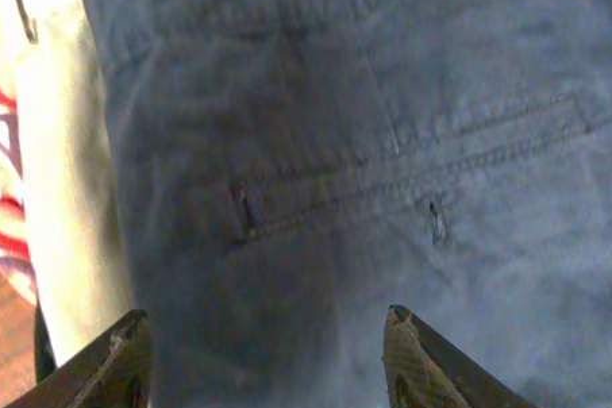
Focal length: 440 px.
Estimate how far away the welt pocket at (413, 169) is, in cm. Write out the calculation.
Actual size: about 13.5 cm
Edge pixels: (237, 216), (589, 124)
Size in pixels = sqrt((589 - 237)^2 + (216 - 124)^2) = 364 px
Distance from the camera = focal length * actual size / size in pixels = 440 * 13.5 / 364 = 16.3 cm
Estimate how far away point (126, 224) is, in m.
0.142
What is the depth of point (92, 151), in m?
0.146
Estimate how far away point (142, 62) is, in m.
0.152
